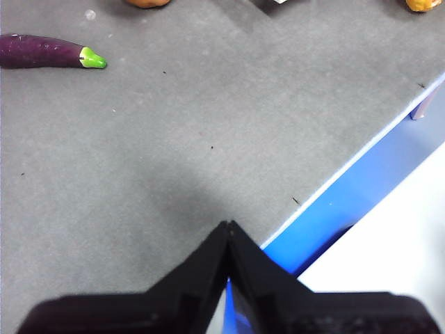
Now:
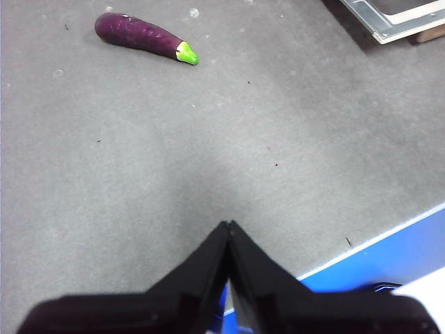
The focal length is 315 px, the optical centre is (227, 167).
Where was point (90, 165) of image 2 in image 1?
[19, 201]
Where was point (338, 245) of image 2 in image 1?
[288, 207]
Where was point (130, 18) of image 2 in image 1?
[20, 36]
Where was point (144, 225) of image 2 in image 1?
[94, 245]
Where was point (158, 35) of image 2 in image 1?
[55, 47]
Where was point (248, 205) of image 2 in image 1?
[194, 195]
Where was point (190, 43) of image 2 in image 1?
[94, 47]
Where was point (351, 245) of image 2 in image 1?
[299, 203]
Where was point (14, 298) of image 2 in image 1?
out of view
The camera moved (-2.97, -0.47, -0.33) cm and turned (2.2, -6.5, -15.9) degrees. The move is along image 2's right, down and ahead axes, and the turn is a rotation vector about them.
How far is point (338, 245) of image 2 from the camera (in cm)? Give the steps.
Same point in image 1: (288, 207)
Lens distortion: small
Corrected for the turn = (288, 207) rotated by (-2.2, 6.5, 15.9) degrees = (311, 241)
Shift in x = 311 - 338 = -27 px
Pixels from centre = 311 - 227 = 84 px
Depth = (focal length * move right - pixels from centre * move ahead) / shift = (315 * (-2.97) - 84 * (-0.33)) / (-27) = (-935.55 - (-27.72)) / (-27) = -907.83 / (-27) = 33.6 cm
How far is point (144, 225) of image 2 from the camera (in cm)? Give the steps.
Same point in image 1: (94, 245)
Lens distortion: small
Corrected for the turn = (94, 245) rotated by (-2.2, 6.5, 15.9) degrees = (116, 221)
Shift in x = 116 - 144 = -28 px
Pixels from centre = 116 - 227 = -111 px
Depth = (focal length * move right - pixels from centre * move ahead) / shift = (315 * (-2.97) - (-111) * (-0.33)) / (-28) = (-935.55 - 36.63) / (-28) = -972.18 / (-28) = 34.7 cm
